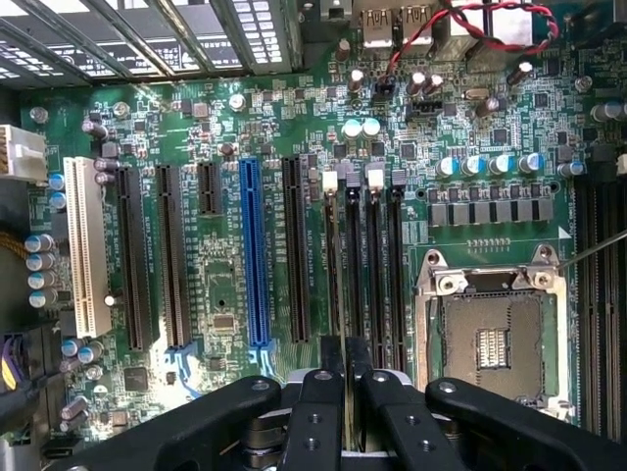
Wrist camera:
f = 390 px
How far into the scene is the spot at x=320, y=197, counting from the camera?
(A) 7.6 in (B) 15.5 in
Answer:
A
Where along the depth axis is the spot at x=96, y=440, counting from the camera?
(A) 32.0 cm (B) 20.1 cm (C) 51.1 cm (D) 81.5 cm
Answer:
B
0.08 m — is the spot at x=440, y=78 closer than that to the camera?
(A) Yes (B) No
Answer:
B
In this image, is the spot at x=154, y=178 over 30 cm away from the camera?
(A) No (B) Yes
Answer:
A
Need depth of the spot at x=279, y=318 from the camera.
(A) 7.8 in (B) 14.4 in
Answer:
A
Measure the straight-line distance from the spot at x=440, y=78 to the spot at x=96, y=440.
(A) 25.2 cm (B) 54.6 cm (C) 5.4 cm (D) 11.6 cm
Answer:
A
